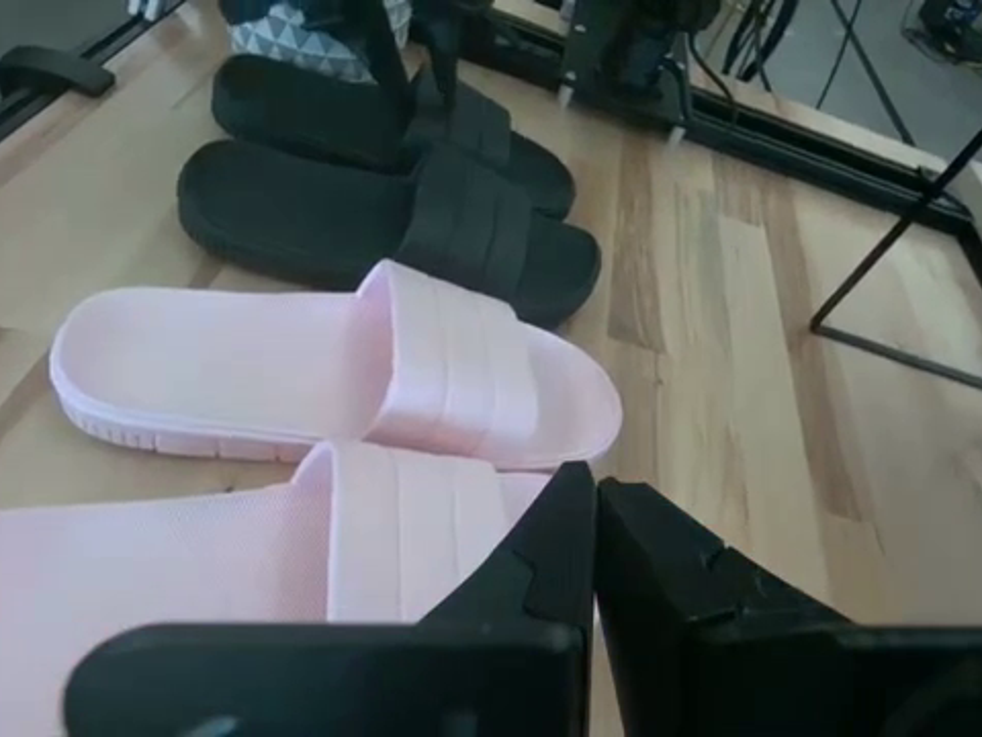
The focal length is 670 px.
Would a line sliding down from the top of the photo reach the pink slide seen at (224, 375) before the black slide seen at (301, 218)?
No
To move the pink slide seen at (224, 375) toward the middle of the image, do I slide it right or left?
Right
